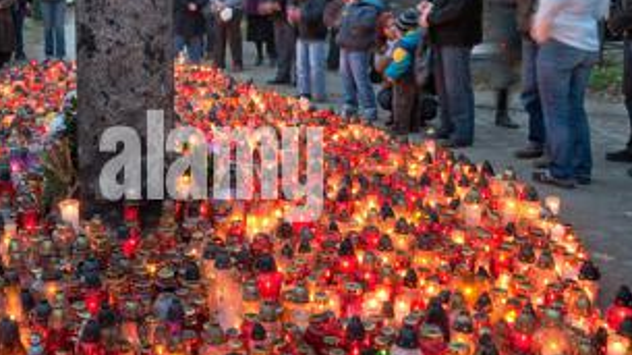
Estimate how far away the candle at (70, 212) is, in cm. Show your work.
Edges: (74, 199), (74, 229)
Physical size ≈ 19.5 cm
Size in pixels = 229 - 199 = 30 px
Focal length ≈ 810 px
Distance = focal length × physical size / size in pixels = 810 × 19.5 / 30 = 526.5 cm
